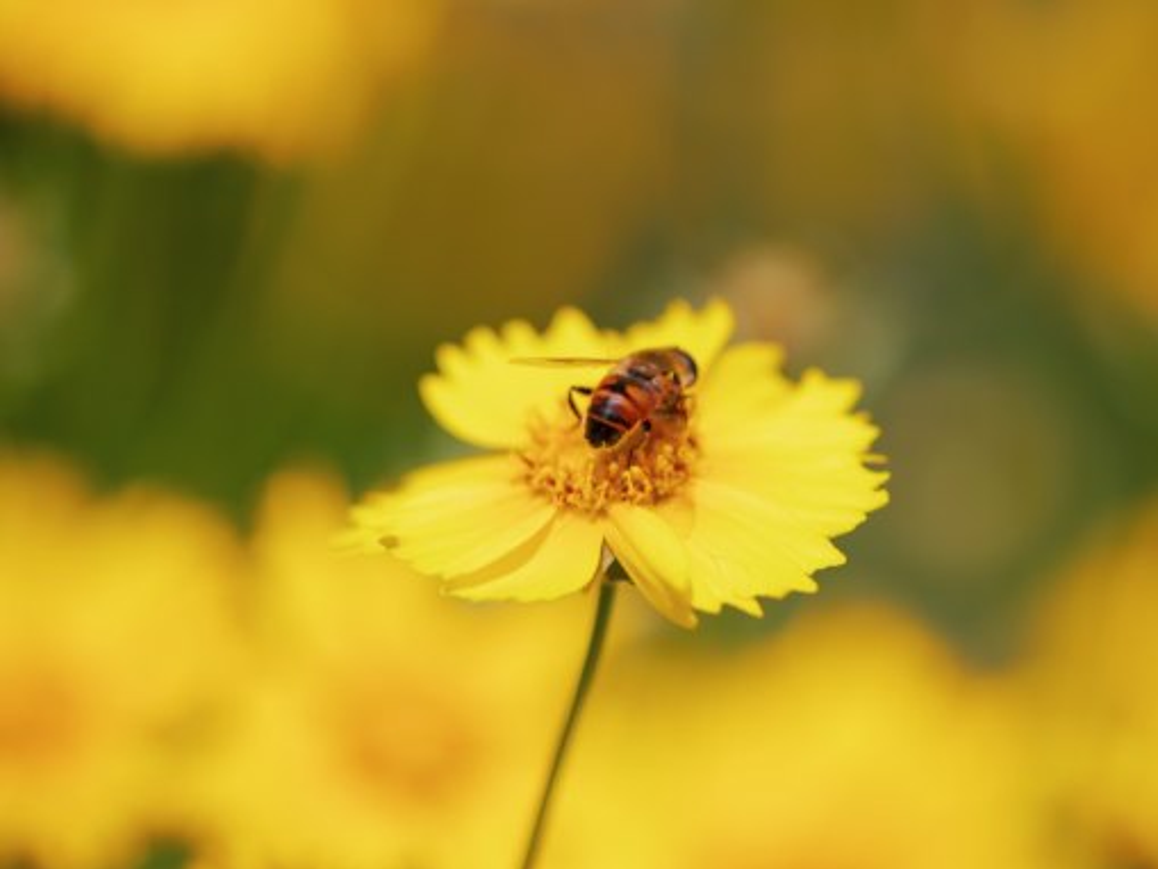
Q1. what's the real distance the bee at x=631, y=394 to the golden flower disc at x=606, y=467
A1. Straight line: 7 millimetres.

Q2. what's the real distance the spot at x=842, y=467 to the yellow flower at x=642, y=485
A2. Straight line: 17 millimetres.

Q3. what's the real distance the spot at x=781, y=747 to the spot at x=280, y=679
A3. Straight line: 54 millimetres.

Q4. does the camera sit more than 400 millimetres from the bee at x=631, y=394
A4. No.

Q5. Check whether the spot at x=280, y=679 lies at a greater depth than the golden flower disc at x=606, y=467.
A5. Yes.

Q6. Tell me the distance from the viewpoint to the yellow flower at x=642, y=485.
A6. 275 millimetres or so.

